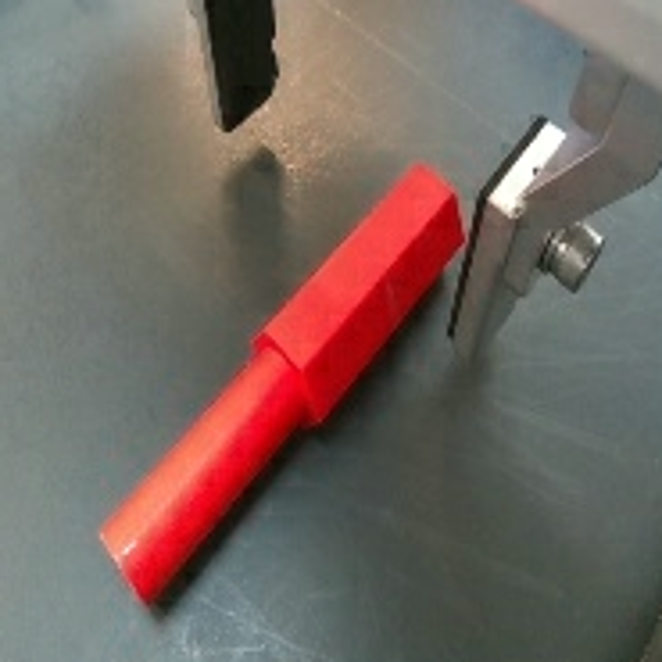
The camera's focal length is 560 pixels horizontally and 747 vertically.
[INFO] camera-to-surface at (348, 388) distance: 138 millimetres
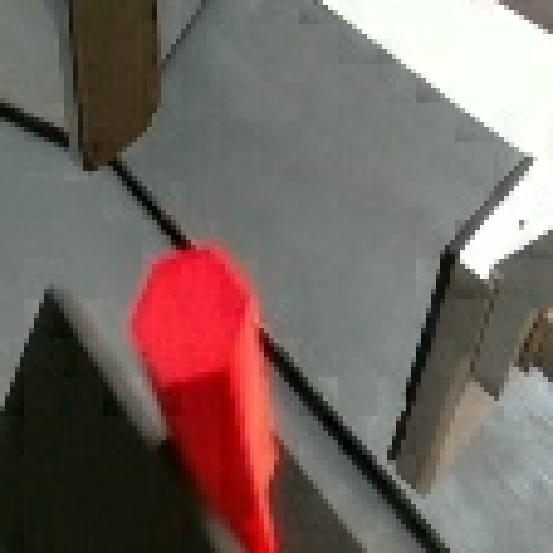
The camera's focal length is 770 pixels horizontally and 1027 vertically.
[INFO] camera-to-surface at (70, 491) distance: 172 millimetres
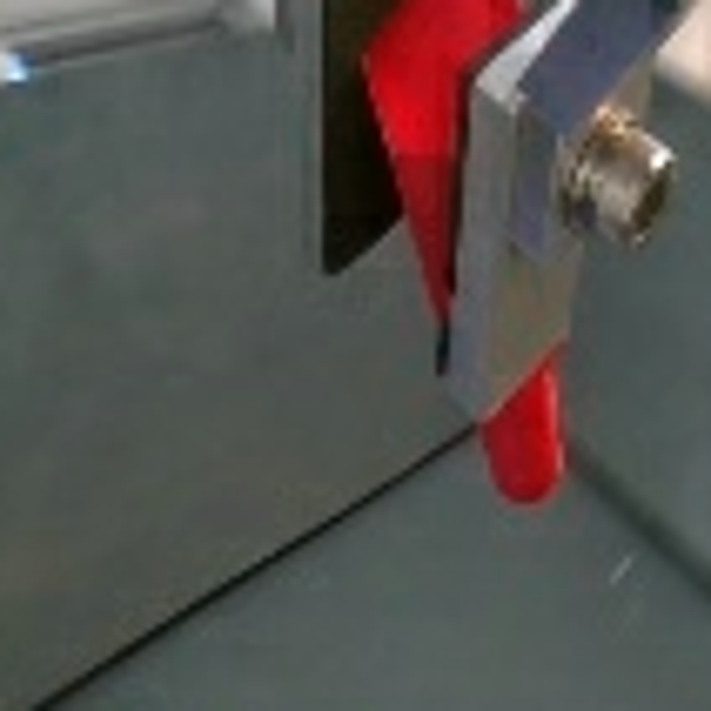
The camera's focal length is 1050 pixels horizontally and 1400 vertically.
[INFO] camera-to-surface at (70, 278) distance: 499 millimetres
